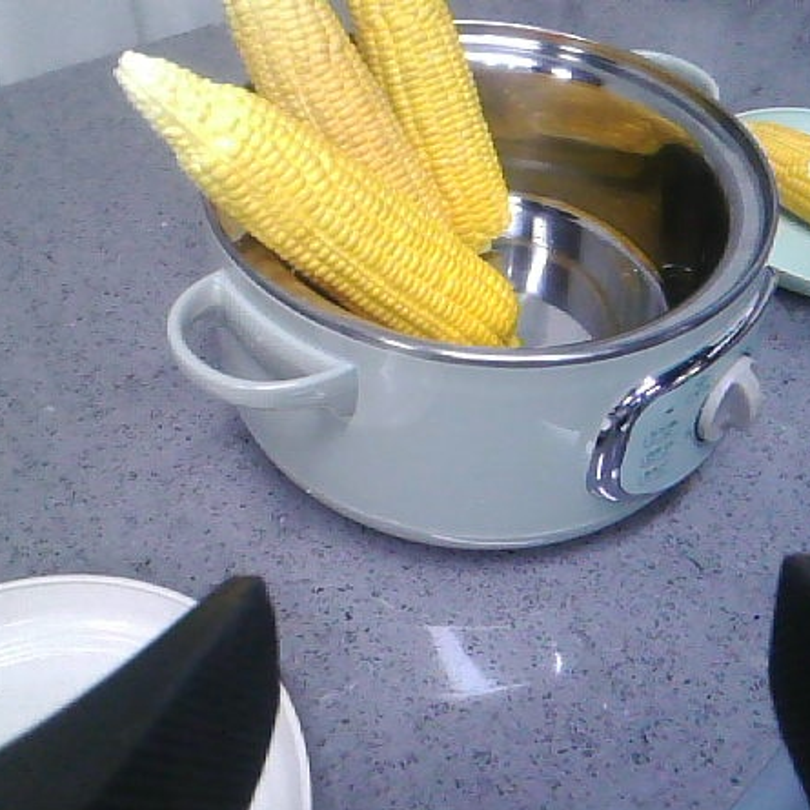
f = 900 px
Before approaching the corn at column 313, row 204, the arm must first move 7.0 centimetres to the left and 1.8 centimetres up.
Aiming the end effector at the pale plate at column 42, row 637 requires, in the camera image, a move down.
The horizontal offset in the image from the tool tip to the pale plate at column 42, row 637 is 18.1 centimetres to the left.
